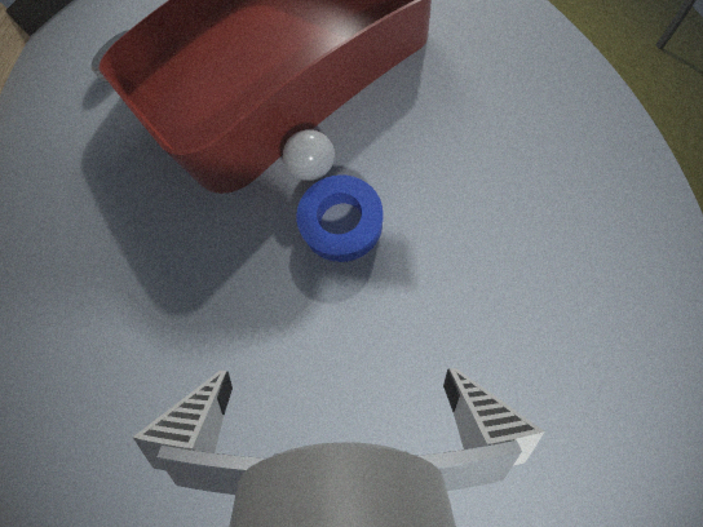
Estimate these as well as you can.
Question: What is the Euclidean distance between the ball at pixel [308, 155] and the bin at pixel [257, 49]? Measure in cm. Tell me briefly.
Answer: The distance of the ball at pixel [308, 155] from the bin at pixel [257, 49] is about 19.7cm.

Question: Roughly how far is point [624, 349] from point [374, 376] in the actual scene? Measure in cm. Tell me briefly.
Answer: Point [624, 349] and point [374, 376] sit about 21.4cm from each other.

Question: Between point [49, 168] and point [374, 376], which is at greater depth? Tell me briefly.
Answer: Of the two, point [49, 168] and point [374, 376], the farther is point [49, 168].

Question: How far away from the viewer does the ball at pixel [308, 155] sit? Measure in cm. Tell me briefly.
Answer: The ball at pixel [308, 155] has a depth from the camera of 22.4cm.

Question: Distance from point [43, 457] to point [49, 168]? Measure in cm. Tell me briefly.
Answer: Straight-line distance, point [49, 168] to point [43, 457]: 38.0cm.

